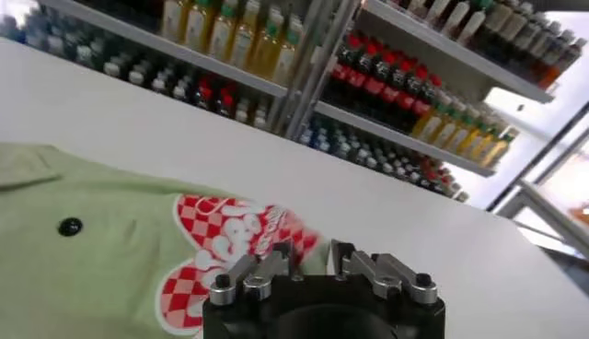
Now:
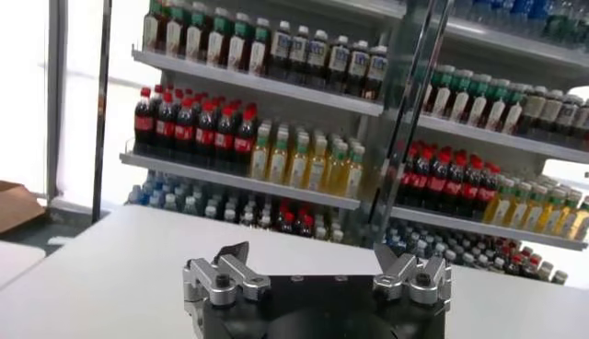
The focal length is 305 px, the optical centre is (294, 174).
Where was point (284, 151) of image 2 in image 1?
[206, 10]
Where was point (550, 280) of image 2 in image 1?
[454, 199]
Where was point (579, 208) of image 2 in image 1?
[500, 138]
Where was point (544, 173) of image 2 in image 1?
[485, 101]
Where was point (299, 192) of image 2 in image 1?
[221, 65]
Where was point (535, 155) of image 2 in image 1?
[483, 78]
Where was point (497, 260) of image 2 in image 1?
[413, 174]
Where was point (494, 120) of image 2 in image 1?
[452, 24]
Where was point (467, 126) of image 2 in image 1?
[422, 26]
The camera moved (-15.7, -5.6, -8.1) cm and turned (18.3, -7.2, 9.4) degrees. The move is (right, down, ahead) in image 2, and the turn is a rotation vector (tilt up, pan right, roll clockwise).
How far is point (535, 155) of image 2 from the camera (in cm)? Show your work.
Match in image 1: (483, 78)
Lens distortion: small
Corrected for the turn = (483, 78) rotated by (-18.3, 7.2, -9.4) degrees = (515, 142)
Parallax in x = 515 - 535 = -20 px
Pixels from centre = 515 - 294 = 221 px
Depth = (focal length * move right - pixels from centre * move ahead) / parallax = (305 * (-15.7) - 221 * (-8.1)) / (-20) = (-4788.5 - (-1790.1)) / (-20) = -2998.4 / (-20) = 149.9 cm
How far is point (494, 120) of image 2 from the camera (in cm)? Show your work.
Match in image 1: (452, 24)
Lens distortion: small
Corrected for the turn = (452, 24) rotated by (-18.3, 7.2, -9.4) degrees = (464, 101)
Parallax in x = 464 - 494 = -30 px
Pixels from centre = 464 - 294 = 170 px
Depth = (focal length * move right - pixels from centre * move ahead) / parallax = (305 * (-15.7) - 170 * (-8.1)) / (-30) = (-4788.5 - (-1377)) / (-30) = -3411.5 / (-30) = 113.7 cm
